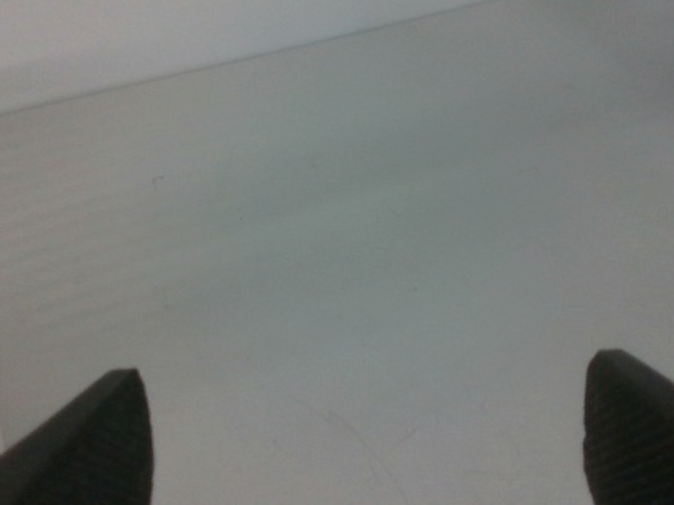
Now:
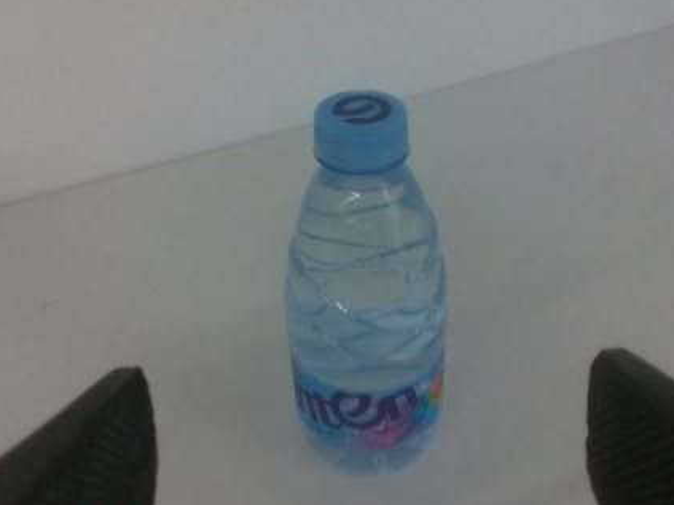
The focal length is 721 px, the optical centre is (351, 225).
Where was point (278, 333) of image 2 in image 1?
[334, 213]
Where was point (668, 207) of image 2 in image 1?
[654, 125]
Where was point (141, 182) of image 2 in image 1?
[215, 74]
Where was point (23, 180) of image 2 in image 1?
[118, 67]
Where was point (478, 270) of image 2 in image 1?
[493, 170]
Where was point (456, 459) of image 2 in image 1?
[464, 313]
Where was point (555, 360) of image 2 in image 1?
[545, 246]
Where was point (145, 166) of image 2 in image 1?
[217, 58]
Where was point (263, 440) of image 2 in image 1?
[325, 291]
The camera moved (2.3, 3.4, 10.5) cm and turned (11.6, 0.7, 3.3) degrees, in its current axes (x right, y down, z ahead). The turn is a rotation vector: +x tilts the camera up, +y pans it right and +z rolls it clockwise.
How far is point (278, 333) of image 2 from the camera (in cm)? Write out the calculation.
Same point in image 1: (334, 213)
Lens distortion: small
Corrected for the turn = (334, 213) rotated by (-11.6, -0.7, -3.3) degrees = (328, 362)
Shift in x = 328 - 278 = 50 px
Pixels from centre = 328 - 351 = -23 px
Depth = (focal length × move right - pixels from centre × move ahead) / shift = (721 × 2.3 - (-23) × 10.5) / 50 = (1658.3 - (-241.5)) / 50 = 1899.8 / 50 = 38.0 cm
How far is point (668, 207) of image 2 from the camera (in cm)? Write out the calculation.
Same point in image 1: (654, 125)
Lens distortion: small
Corrected for the turn = (654, 125) rotated by (-11.6, -0.7, -3.3) degrees = (639, 255)
Shift in y = 255 - 207 = 48 px
Pixels from centre = 255 - 225 = 30 px
Depth = (focal length × move down - pixels from centre × move ahead) / shift = (721 × 3.4 - 30 × 10.5) / 48 = (2451.4 - 315) / 48 = 2136.4 / 48 = 44.5 cm
